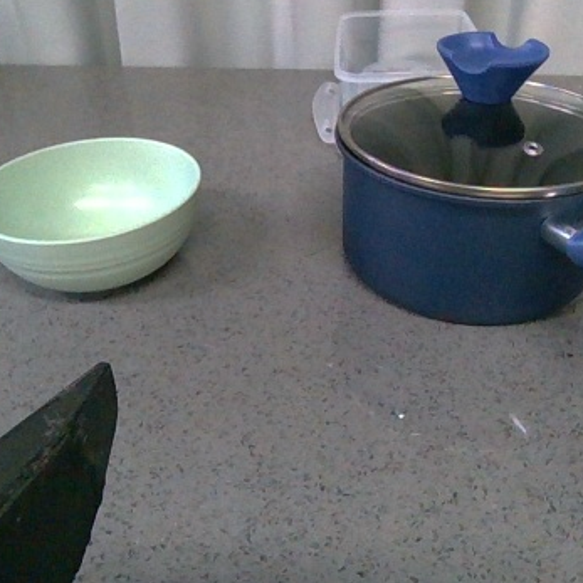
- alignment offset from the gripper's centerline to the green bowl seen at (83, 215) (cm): 17.2 left and 14.7 down
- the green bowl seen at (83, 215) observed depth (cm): 45.1
